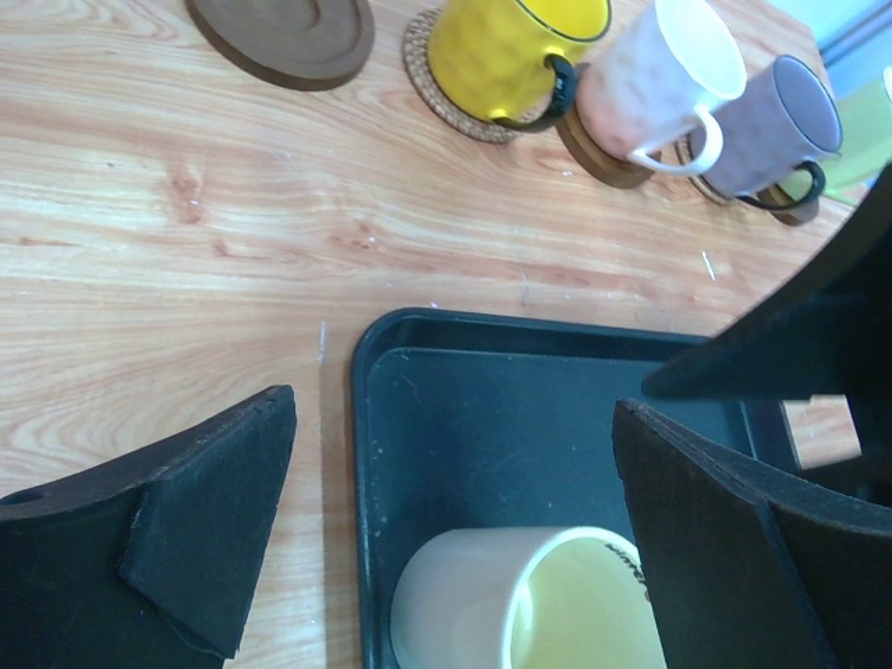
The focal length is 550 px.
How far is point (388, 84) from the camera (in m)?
0.347
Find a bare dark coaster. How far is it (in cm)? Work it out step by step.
Pixel: (308, 45)
Endpoints: (212, 45), (371, 45)
Apparent size = 371 - 212 = 159 px
True size: about 9.4 cm
Depth = focal length * true size / apparent size = 550 * 9.4 / 159 = 32.5 cm
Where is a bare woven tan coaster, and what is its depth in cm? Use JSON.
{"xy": [481, 131], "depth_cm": 36.9}
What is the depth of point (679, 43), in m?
0.385
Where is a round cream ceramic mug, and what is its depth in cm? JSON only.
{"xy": [499, 598], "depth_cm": 18.8}
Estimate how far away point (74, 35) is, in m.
0.259
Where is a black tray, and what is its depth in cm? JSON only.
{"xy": [484, 411], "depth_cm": 31.0}
